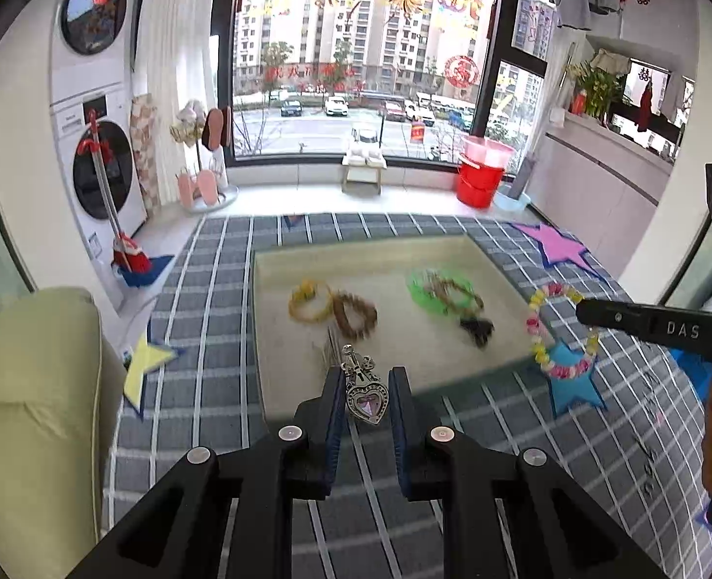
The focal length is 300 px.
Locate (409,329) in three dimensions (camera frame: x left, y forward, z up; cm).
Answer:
(-5.5, 30.2, -4.0)

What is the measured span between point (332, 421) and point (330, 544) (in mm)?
150

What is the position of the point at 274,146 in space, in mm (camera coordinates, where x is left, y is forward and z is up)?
(570, 1857, 986)

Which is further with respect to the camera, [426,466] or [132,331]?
[132,331]

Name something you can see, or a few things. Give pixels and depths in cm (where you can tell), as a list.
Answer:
- green bangle (422, 292)
- brown beaded bracelet (356, 314)
- yellow bangle (309, 302)
- tray (262, 335)
- silver heart-shaped pendant (367, 399): 12.2 cm
- grey checked rug (208, 379): 24.0 cm

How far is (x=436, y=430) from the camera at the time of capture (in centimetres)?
7.5

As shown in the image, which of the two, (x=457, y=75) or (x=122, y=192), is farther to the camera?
(x=457, y=75)

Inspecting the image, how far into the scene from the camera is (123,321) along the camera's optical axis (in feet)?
3.098

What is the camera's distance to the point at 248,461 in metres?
0.063

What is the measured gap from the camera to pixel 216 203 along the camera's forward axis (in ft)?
5.328

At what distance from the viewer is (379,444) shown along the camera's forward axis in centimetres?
21.1

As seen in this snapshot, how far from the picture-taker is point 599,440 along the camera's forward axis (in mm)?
201

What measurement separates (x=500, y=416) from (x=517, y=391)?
38mm

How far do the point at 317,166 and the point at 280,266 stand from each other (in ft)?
5.759

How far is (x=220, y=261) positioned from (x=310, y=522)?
0.319 m

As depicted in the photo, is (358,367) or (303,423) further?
(358,367)

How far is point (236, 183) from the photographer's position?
6.201ft

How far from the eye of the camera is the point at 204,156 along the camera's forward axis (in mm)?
1543
